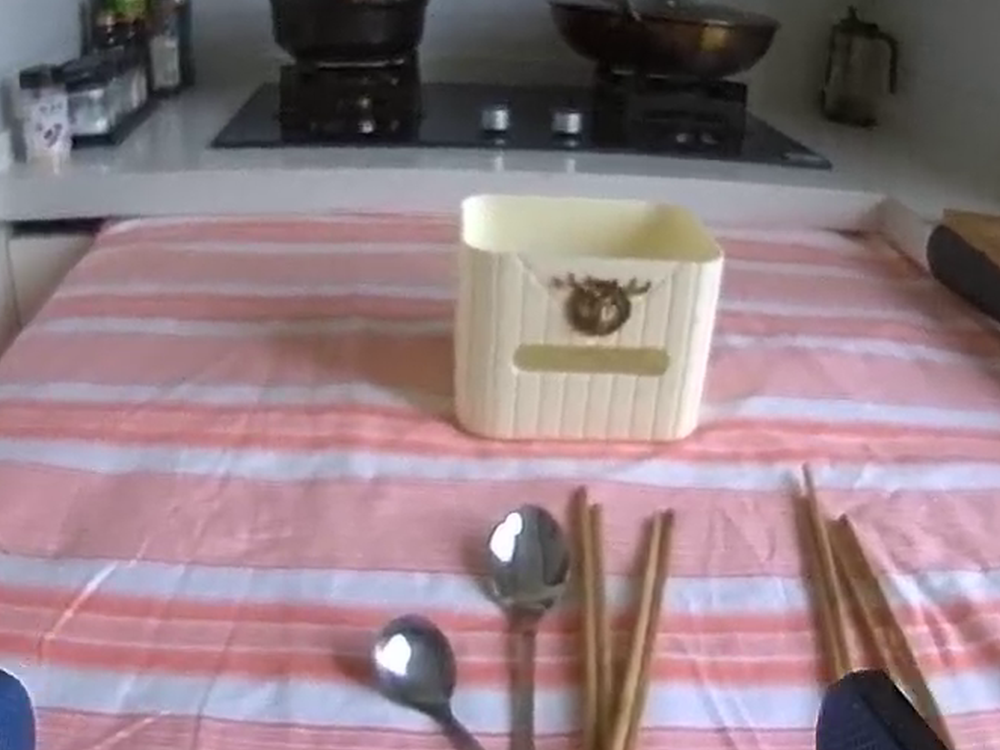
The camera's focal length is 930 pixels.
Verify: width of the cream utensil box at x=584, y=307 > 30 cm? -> No.
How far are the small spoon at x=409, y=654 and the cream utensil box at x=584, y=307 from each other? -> Roughly 24.8 cm.
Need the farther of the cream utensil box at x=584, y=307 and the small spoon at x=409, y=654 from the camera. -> The cream utensil box.
